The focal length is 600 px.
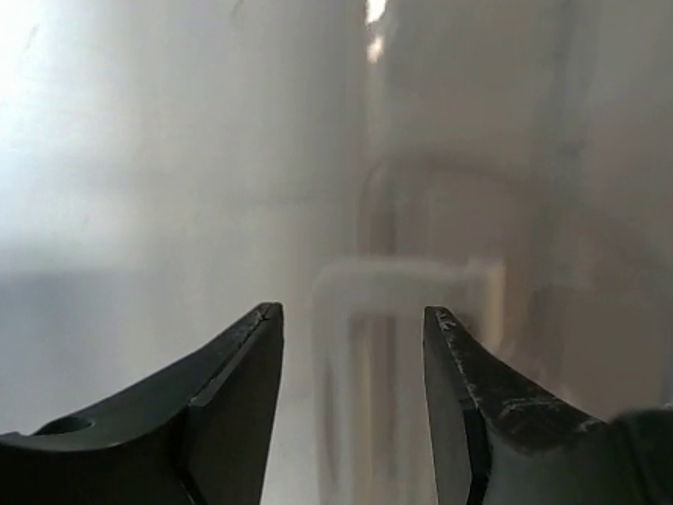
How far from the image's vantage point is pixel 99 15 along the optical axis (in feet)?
0.716

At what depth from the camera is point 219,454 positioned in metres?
0.092

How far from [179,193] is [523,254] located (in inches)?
7.16

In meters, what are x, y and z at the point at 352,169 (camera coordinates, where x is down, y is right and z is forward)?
(-0.046, 0.009, 0.332)

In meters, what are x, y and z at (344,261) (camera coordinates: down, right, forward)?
(0.005, 0.005, 0.334)

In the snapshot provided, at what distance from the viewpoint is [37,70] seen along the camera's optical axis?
0.681 ft

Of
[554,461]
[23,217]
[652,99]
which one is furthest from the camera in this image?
[652,99]

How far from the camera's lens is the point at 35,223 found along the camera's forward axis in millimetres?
218

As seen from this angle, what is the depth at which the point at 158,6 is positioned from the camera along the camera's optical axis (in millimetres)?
234

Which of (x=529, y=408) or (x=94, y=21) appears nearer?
(x=529, y=408)

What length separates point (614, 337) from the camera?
308 mm

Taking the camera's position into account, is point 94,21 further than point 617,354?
No

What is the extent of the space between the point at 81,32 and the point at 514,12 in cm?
21.1

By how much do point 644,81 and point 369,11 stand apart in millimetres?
148

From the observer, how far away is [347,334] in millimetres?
329

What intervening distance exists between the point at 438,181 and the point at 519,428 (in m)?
0.269

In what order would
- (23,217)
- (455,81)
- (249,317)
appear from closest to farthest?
(249,317)
(23,217)
(455,81)

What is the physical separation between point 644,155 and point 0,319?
0.968 feet

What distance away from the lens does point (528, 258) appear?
319 mm

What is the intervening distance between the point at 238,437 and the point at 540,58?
27.2 cm

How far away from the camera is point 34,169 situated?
21.3 centimetres

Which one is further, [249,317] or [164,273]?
[164,273]

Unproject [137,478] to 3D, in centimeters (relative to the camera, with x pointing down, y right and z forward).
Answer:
(2.3, -2.1, 6.3)
